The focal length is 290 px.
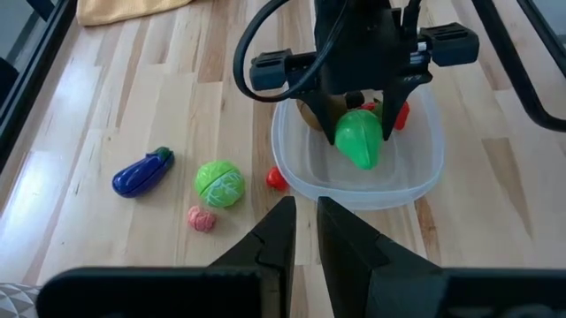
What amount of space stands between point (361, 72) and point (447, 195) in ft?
0.556

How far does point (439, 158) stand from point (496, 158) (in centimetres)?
6.3

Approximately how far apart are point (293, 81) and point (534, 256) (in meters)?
0.284

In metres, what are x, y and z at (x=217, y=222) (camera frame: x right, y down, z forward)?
(-0.073, 0.066, 0.308)

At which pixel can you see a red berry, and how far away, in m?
(276, 179), 0.314 m

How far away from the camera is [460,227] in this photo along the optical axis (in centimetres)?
28.8

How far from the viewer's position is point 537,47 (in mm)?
384

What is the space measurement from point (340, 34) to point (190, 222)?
0.230 m

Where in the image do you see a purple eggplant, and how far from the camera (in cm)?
[142,172], 31.5 cm

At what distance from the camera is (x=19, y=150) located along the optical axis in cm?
36.6

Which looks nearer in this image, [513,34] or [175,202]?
[175,202]

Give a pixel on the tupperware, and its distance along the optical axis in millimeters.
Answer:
(424, 177), 313 millimeters

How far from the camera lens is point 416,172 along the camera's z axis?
12.45 inches

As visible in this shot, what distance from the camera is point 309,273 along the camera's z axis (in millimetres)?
279

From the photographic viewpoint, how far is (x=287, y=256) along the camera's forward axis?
2.59 inches

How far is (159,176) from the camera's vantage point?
32.6cm

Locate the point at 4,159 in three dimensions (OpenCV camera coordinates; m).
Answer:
(-0.354, -0.002, 0.358)

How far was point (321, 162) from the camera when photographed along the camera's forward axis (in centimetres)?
33.0

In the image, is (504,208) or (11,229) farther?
(11,229)

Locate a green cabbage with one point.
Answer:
(218, 185)
